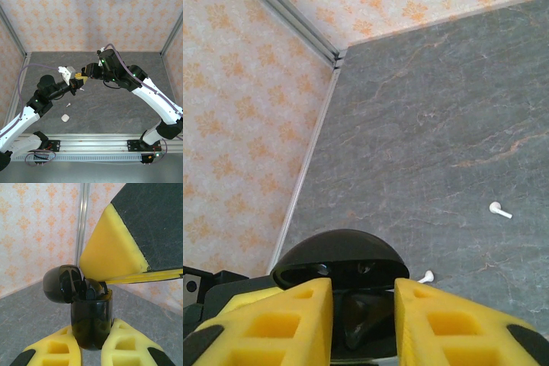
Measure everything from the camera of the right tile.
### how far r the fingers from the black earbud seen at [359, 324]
0.5 inches

